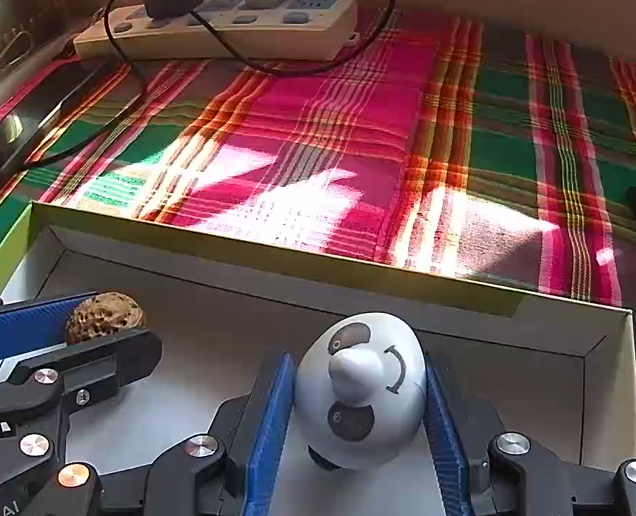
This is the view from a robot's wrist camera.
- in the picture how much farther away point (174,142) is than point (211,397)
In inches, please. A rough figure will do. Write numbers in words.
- Four inches
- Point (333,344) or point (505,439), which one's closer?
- Point (505,439)
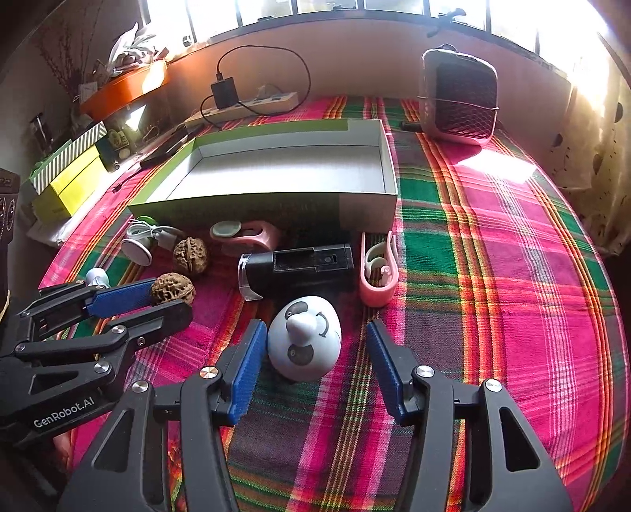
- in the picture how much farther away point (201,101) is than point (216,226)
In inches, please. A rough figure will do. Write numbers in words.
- Thirteen inches
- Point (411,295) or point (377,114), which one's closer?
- Point (411,295)
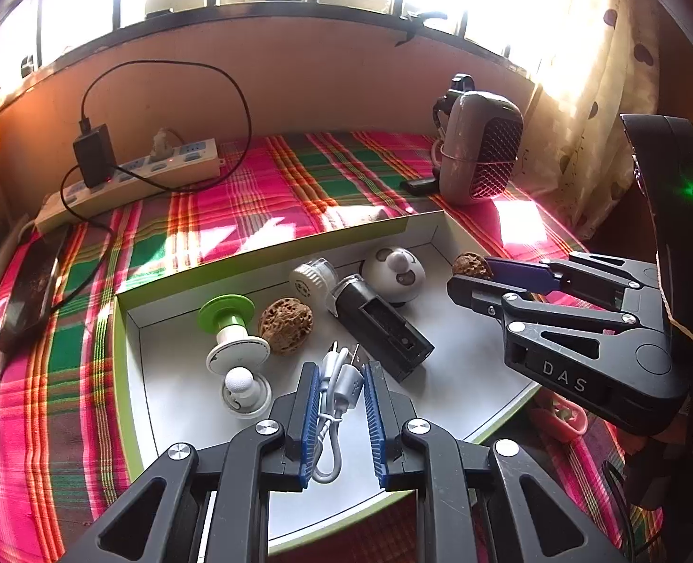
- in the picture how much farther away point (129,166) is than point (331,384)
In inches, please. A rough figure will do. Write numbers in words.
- Six inches
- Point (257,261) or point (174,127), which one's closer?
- Point (257,261)
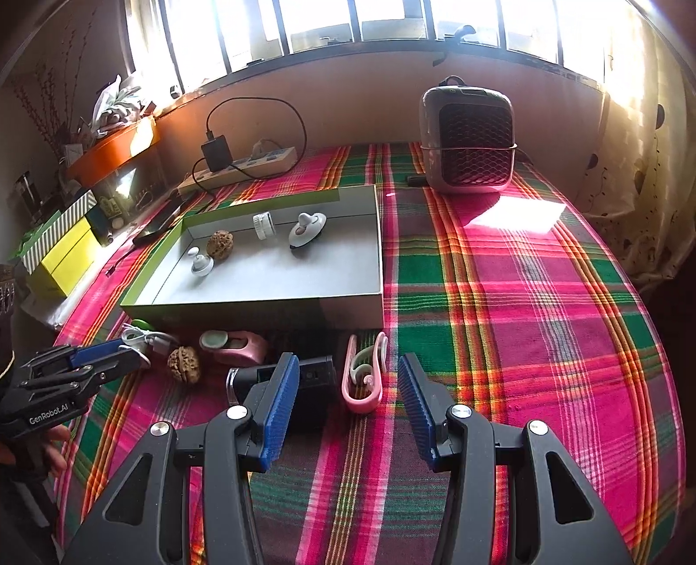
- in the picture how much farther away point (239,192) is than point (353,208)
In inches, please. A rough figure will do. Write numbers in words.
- Five inches
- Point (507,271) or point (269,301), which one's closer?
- Point (269,301)
